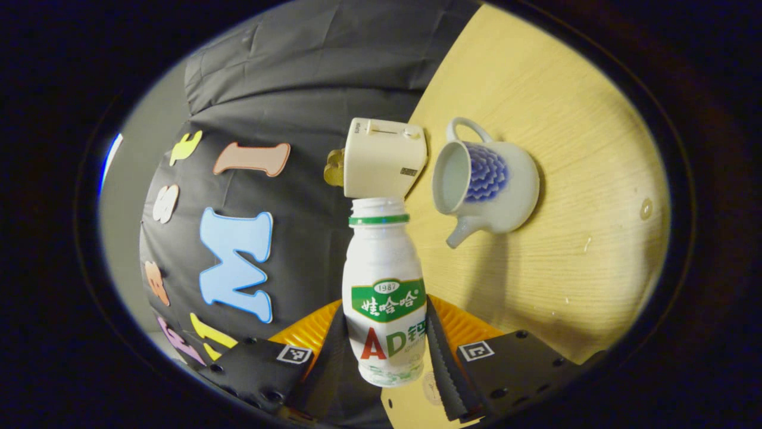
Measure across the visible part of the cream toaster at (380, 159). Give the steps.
True size ≈ 16.2 cm
Edge pixels: (343, 157), (426, 162)
Apparent size = √((426 − 343)² + (162 − 157)²) = 83 px
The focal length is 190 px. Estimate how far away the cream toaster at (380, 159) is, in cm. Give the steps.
Depth = focal length × true size / apparent size = 190 × 16.2 / 83 = 37.1 cm
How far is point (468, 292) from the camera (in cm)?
17.8
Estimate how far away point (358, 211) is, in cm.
11.8
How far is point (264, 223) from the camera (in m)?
0.50
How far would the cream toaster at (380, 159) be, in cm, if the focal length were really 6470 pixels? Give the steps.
Depth = focal length × true size / apparent size = 6470 × 16.2 / 83 = 1262.8 cm
